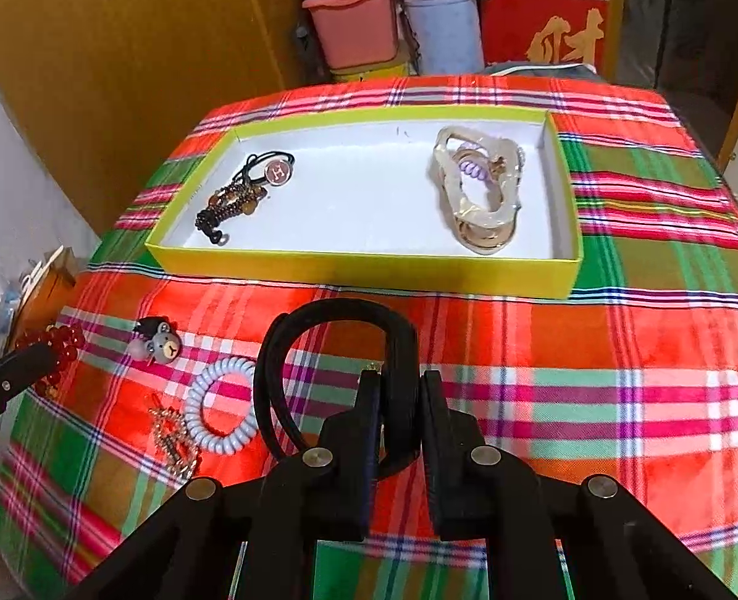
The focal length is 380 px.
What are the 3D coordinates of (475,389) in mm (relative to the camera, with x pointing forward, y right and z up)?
(171, 50, -43)

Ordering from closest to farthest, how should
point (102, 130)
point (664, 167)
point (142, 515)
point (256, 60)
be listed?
point (142, 515) → point (664, 167) → point (256, 60) → point (102, 130)

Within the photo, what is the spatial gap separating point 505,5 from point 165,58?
2.775 feet

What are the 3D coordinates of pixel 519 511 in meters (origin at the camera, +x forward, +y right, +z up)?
(0.060, 0.028, -0.041)

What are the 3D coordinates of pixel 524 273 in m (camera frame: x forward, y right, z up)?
(0.177, 0.076, 0.013)

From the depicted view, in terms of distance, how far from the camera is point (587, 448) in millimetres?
141

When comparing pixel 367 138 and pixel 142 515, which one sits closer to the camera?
pixel 142 515

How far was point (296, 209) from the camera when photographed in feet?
0.885

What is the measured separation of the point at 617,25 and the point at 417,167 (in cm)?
122.1

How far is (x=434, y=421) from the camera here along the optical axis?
0.093 m

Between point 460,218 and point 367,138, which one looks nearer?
point 460,218

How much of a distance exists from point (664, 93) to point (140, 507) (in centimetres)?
206.7

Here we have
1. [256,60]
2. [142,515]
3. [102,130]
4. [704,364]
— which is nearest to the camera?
[704,364]

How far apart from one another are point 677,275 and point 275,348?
0.224 m

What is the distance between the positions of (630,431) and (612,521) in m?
0.116

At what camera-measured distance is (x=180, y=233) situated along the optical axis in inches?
10.66

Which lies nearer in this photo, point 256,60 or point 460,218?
point 460,218

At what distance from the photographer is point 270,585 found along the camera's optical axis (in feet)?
0.153

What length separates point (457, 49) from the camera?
0.814m

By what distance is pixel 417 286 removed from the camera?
0.673ft

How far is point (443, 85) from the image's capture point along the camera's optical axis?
13.58 inches

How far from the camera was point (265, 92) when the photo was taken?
67.7cm

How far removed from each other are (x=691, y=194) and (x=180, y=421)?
0.385 m
